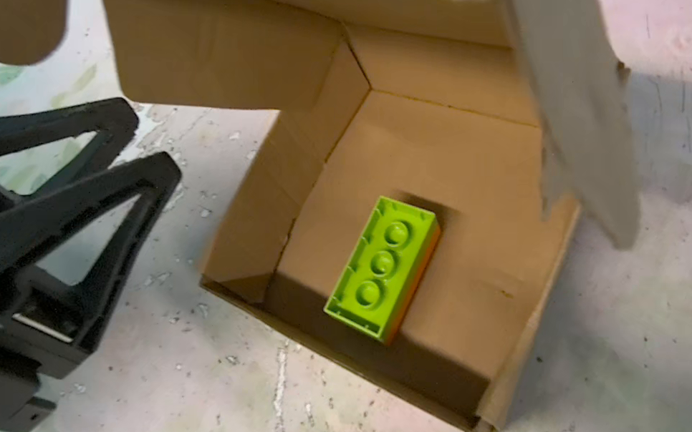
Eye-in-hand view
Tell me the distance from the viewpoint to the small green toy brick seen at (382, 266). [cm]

Around 24.4 cm.

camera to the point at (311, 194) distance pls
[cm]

Around 29.6 cm.

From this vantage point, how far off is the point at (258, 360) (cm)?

Around 26.6 cm.

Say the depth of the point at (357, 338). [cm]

Around 25.1 cm.

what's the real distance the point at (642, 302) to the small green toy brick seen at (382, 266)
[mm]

Around 119 mm.

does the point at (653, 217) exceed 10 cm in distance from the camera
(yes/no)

Yes.

